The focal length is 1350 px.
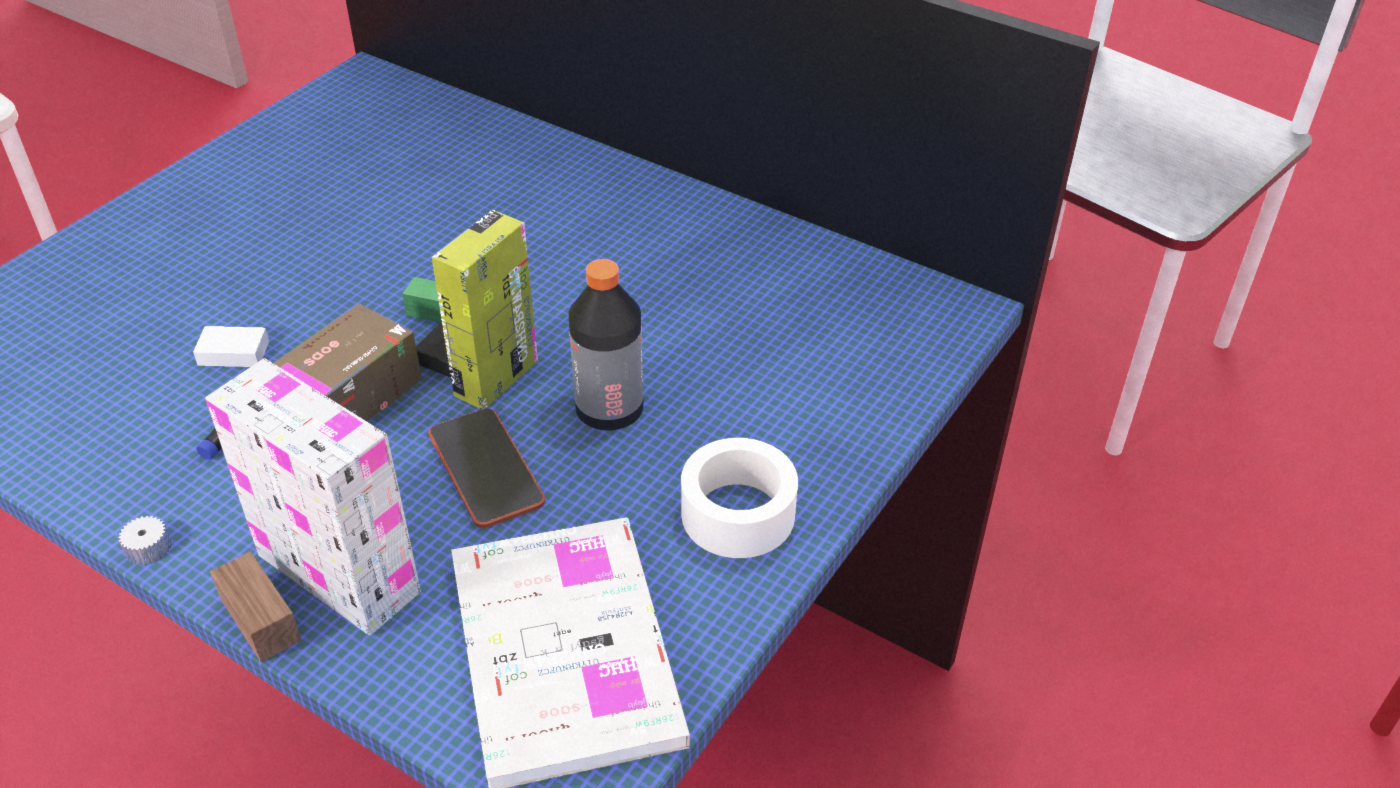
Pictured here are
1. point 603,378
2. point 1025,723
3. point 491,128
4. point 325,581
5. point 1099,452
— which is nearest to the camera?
point 325,581

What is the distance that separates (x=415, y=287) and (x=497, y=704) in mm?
537

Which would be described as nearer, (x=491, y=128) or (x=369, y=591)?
(x=369, y=591)

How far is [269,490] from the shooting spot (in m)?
1.113

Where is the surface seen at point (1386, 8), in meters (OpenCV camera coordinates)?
(1.757, -0.986, 3.445)

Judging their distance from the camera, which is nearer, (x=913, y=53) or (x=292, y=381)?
(x=292, y=381)

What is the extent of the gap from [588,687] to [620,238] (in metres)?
0.634

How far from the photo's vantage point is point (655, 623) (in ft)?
3.765

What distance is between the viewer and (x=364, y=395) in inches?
52.26

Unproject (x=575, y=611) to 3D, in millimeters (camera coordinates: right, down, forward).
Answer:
(-107, 187, 1156)

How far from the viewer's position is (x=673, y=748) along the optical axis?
3.545ft

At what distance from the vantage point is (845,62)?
1.436 m

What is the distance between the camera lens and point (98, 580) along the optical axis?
6.790ft

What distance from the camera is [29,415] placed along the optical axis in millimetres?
1352

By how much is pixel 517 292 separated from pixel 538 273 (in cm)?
19.7

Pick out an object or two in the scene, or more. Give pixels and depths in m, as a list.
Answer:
- phone (486, 468): 1.293 m
- book (565, 654): 1.124 m

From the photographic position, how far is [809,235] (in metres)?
1.581

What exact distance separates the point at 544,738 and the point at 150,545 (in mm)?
416
